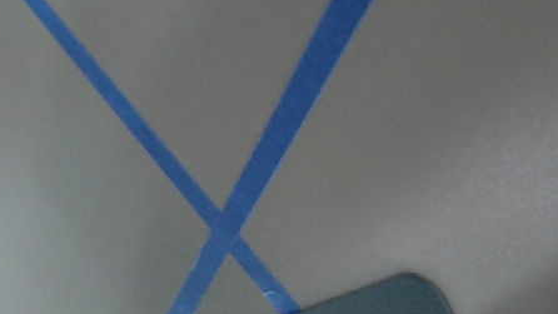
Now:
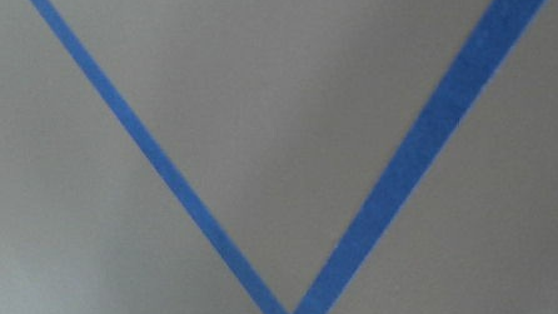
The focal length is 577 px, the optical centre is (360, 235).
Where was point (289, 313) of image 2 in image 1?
[219, 208]
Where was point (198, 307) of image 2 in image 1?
[133, 208]
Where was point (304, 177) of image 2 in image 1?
[225, 70]
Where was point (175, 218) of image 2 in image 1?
[103, 119]
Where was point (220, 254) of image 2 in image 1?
[150, 154]
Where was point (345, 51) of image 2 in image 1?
out of view
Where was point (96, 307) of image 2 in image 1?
[34, 214]
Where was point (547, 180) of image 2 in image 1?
[447, 66]
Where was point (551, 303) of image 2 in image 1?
[452, 184]
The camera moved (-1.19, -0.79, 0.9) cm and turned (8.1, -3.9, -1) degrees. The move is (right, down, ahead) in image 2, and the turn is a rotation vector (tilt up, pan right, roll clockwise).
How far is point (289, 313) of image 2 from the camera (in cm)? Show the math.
In image 1: (219, 208)
Lens distortion: small
With the camera's turn undone = (219, 208) rotated by (-8.1, 3.9, 1) degrees = (259, 287)
Shift in x = 259 - 289 = -30 px
Pixels from centre = 259 - 360 = -101 px
Depth = (focal length × move right - pixels from centre × move ahead) / shift = (577 × (-1.19) - (-101) × 0.9) / (-30) = (-686.63 - (-90.9)) / (-30) = -595.73 / (-30) = 19.9 cm
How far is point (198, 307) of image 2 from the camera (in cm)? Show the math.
In image 1: (133, 208)
Lens distortion: small
With the camera's turn undone = (133, 208) rotated by (-8.1, 3.9, 1) degrees = (176, 286)
Shift in x = 176 - 198 = -22 px
Pixels from centre = 176 - 360 = -184 px
Depth = (focal length × move right - pixels from centre × move ahead) / shift = (577 × (-1.19) - (-184) × 0.9) / (-22) = (-686.63 - (-165.6)) / (-22) = -521.03 / (-22) = 23.7 cm
